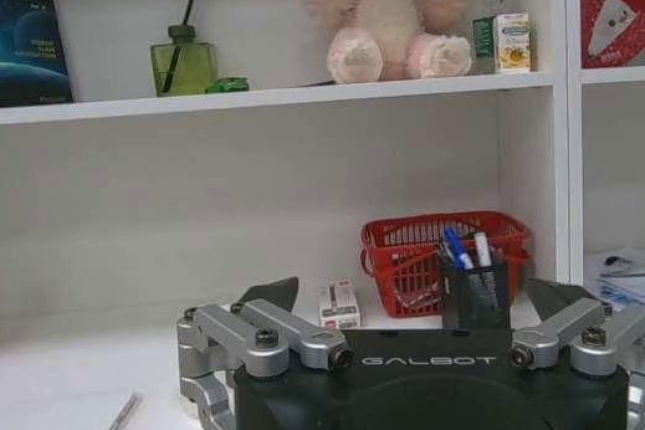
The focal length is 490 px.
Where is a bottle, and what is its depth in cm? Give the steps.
Position in the image: (183, 65)
Opposite edges: (153, 63), (214, 56)
Apparent size = √((214 − 153)² + (63 − 56)²) = 61 px
Real size ≈ 9.5 cm
Depth = focal length × real size / apparent size = 490 × 9.5 / 61 = 76.3 cm
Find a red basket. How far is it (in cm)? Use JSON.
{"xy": [399, 254], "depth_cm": 69.9}
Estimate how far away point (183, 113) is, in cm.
81.5
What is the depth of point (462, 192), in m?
0.880
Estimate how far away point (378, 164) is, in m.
0.857
